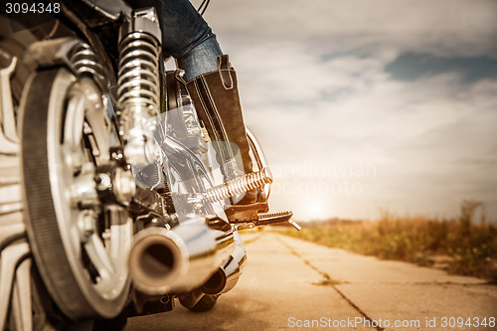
**Question:** I'm curious how wide the suspension spring @ x=138, y=78 is. Tell me briefly.
**Answer:** I'd say 0.066 m.

**Question:** I'm curious how wide the chrome exhaust pipe @ x=177, y=256 is. Tell me briefly.
**Answer:** I'd say 0.090 m.

**Question:** Can you estimate how long the brown leather boot is? Tell me briefly.
**Answer:** It measures roughly 0.404 m.

**Question:** Which has the larger depth value, the suspension spring @ x=138, y=78 or the chrome exhaust pipe @ x=177, y=256? Tell me briefly.
**Answer:** My answer is the suspension spring.

